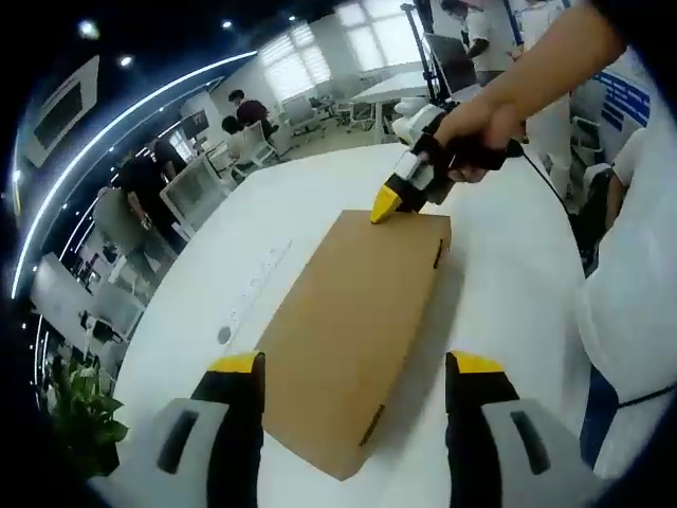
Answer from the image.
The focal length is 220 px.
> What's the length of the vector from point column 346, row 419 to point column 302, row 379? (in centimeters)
about 5.7 cm
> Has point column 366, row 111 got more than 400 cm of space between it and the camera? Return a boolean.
false
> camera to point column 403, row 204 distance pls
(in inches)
about 10.7 in
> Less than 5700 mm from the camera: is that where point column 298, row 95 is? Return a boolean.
true
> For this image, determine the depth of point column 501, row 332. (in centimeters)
about 21.8 cm
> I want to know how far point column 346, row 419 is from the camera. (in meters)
about 0.142 m
